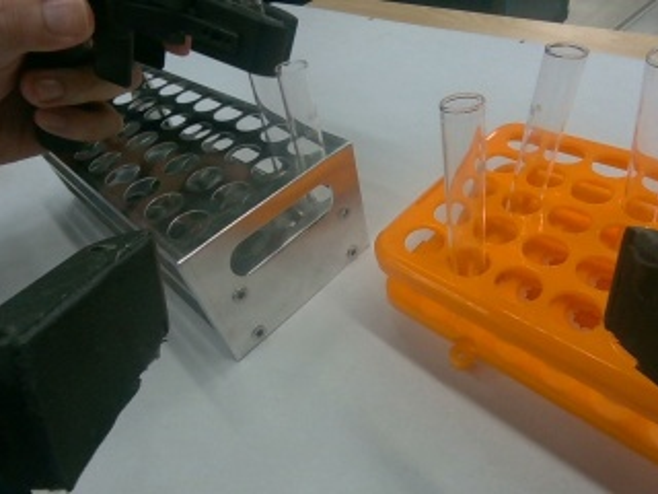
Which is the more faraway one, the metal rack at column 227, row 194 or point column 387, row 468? the metal rack at column 227, row 194
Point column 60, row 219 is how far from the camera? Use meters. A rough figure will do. 0.36 m
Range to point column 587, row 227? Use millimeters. 184 mm
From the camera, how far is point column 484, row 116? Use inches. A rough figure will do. 6 in
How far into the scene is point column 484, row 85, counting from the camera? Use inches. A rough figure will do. 15 in
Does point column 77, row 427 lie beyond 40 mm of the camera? yes
